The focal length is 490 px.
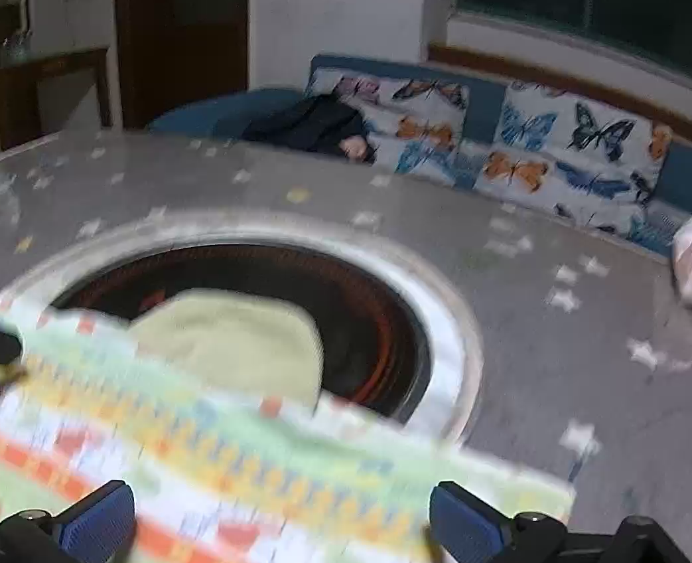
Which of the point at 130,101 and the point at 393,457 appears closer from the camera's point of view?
the point at 393,457

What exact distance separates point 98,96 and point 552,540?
3034 mm

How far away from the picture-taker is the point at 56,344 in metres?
0.210

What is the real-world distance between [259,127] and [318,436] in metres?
1.424

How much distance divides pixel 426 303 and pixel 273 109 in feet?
4.852

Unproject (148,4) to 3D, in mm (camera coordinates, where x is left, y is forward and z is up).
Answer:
(1010, 2276, 1595)

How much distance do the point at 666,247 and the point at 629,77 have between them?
98.0cm

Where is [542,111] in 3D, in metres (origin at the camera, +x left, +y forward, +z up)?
(-0.683, 1.545, 0.605)

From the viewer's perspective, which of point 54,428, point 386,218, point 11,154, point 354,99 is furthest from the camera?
point 354,99

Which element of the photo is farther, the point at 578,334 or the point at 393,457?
the point at 578,334

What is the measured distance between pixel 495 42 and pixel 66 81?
2414mm

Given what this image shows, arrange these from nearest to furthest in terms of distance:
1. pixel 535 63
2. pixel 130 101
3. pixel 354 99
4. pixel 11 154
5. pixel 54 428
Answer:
pixel 54 428 → pixel 11 154 → pixel 354 99 → pixel 535 63 → pixel 130 101

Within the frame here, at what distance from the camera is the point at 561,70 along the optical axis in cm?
202.8

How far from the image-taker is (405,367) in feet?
0.848

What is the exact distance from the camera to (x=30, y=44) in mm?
2403

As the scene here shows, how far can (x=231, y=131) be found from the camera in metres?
1.465

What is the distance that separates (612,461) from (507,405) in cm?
6.3

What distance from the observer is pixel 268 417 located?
19.1cm

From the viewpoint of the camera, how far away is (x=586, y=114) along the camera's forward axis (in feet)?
4.875

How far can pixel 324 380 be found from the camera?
24.3cm

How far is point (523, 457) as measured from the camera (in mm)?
204

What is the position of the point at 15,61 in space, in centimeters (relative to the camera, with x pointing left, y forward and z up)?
(187.3, 225.6, 143.0)

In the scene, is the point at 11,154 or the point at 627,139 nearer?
the point at 11,154
